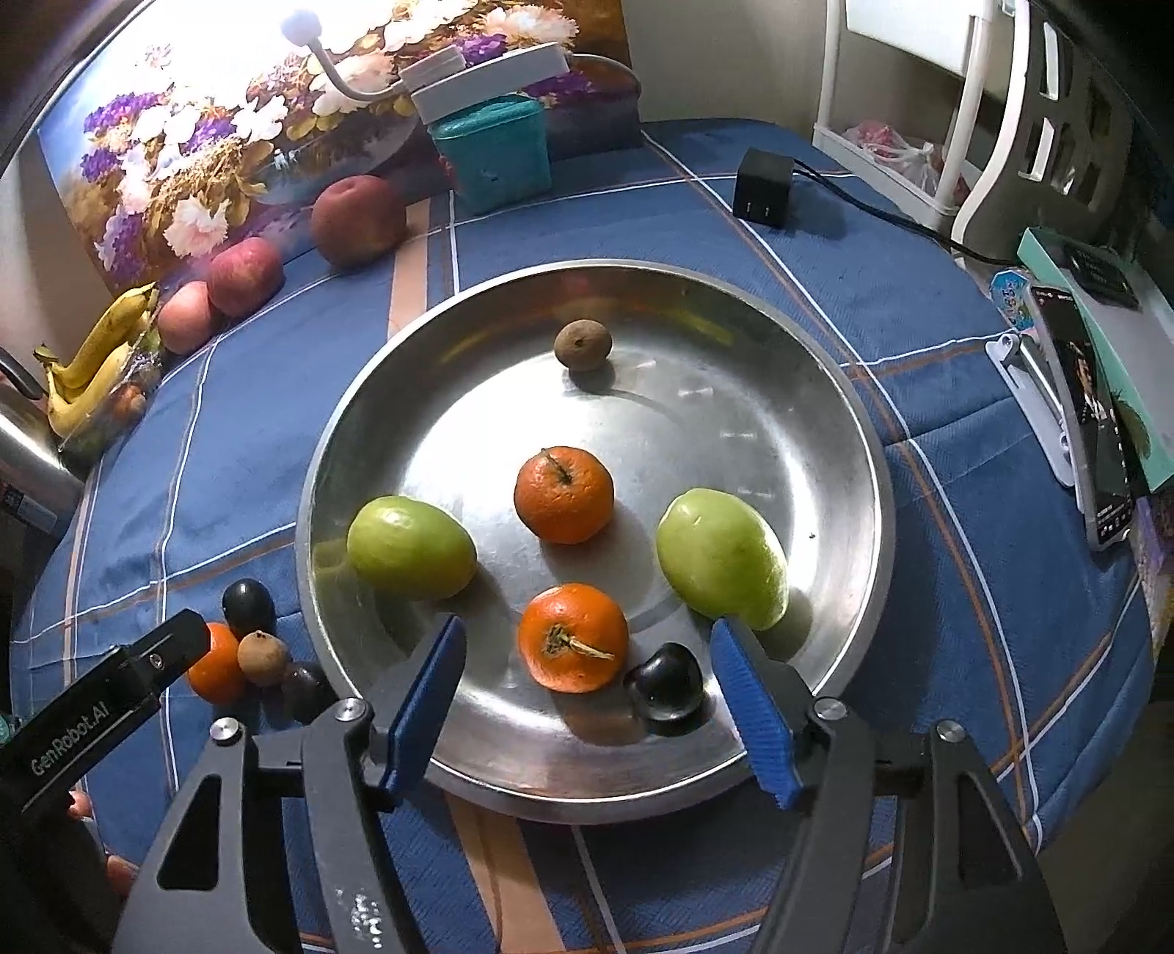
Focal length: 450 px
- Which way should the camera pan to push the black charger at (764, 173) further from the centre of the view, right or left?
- Left
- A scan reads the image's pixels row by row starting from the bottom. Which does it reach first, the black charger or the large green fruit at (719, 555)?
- The large green fruit
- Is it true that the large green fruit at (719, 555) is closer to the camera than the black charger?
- Yes
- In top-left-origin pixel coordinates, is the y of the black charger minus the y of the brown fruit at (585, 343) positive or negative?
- Negative
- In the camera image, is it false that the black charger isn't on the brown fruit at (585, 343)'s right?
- Yes
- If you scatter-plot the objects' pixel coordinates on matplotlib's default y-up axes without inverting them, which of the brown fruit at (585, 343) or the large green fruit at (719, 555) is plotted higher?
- The large green fruit
